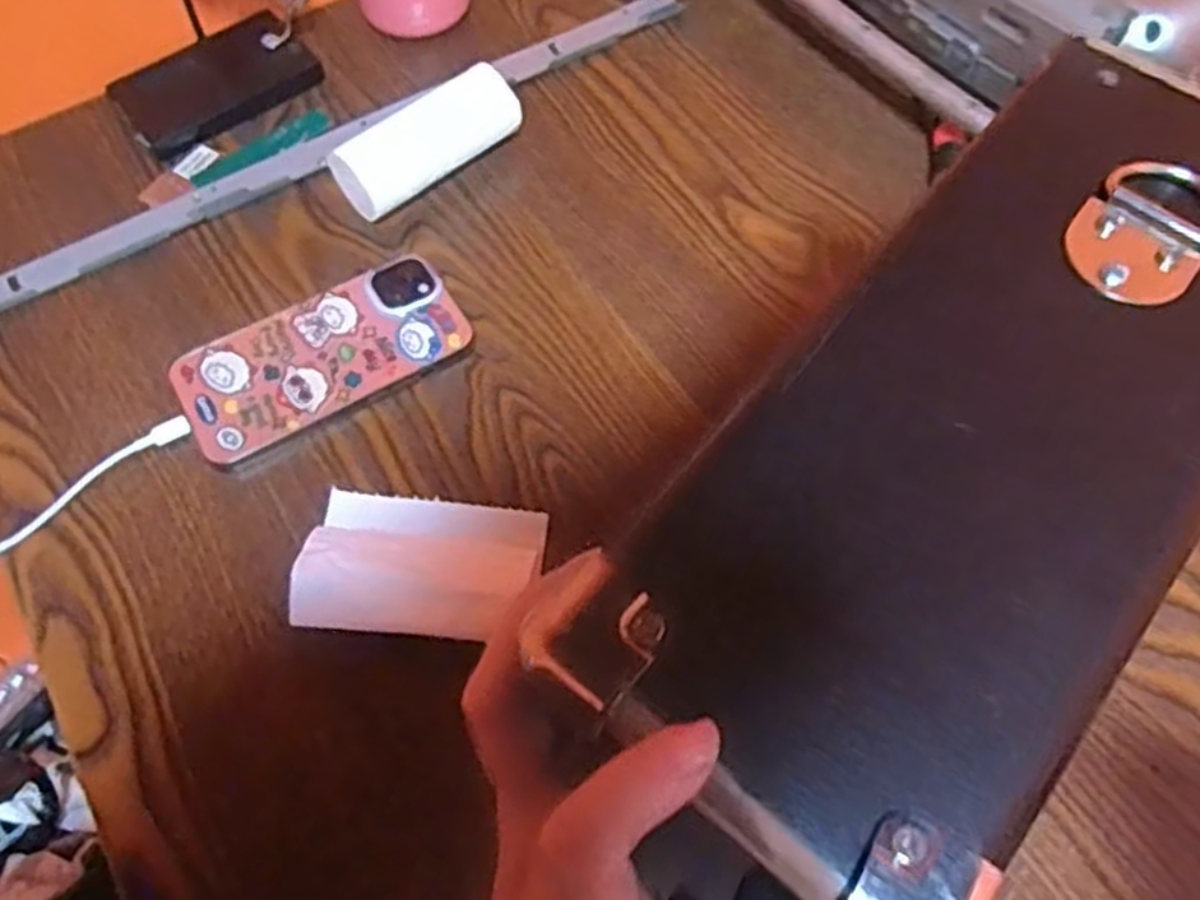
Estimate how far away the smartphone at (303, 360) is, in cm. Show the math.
Edges: (188, 426), (450, 294)
Physical span parallel to the image plane: about 15.0 cm
Apparent span = sqrt((450 - 188)^2 + (426 - 294)^2) = 293 px
Focal length: about 940 px
Depth = focal length * physical span / apparent span = 940 * 15.0 / 293 = 48.1 cm
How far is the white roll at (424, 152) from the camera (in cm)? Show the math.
Edges: (342, 193), (510, 86)
Physical span parallel to the image plane: about 11.1 cm
Apparent span = sqrt((510 - 342)^2 + (193 - 86)^2) = 199 px
Depth = focal length * physical span / apparent span = 940 * 11.1 / 199 = 52.4 cm
